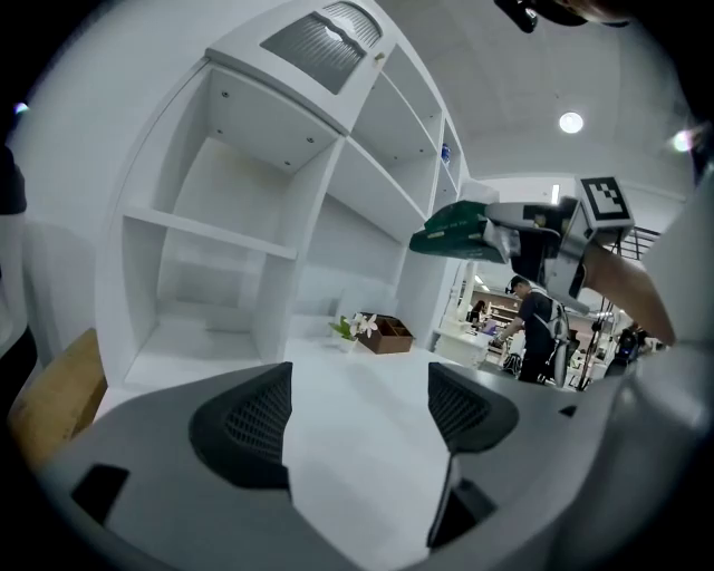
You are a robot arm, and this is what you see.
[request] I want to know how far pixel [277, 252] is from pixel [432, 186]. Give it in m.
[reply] 0.592 metres
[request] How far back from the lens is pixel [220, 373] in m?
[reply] 0.234 metres
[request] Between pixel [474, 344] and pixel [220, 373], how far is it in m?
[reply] 1.612 metres
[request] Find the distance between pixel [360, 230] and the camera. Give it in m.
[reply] 0.705 metres
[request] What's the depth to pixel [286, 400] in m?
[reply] 0.076 metres
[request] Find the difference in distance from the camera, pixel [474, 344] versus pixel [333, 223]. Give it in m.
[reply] 0.606 metres
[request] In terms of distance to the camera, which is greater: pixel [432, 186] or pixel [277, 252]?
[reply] Pixel [432, 186]
